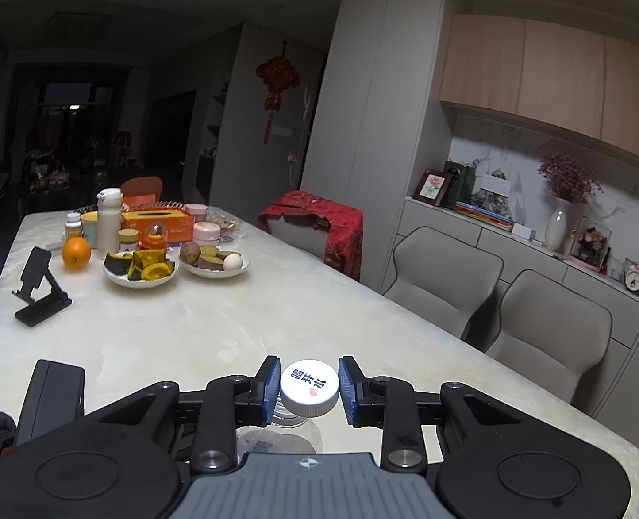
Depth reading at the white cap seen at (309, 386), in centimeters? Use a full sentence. The camera sees the white cap seen at (309, 386) at a depth of 11.8 cm.
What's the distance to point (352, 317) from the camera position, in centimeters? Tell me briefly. Point (352, 317) lies at roughly 68.7 cm from the camera.
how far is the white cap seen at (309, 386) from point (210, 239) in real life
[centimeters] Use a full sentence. The segment joining point (210, 239) and the white cap seen at (309, 386) has a length of 84.4 cm.
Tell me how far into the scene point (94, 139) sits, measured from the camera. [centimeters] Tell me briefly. Point (94, 139) is at a depth of 411.2 cm.
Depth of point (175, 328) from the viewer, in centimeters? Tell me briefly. The camera sees point (175, 328) at a depth of 50.4 cm.
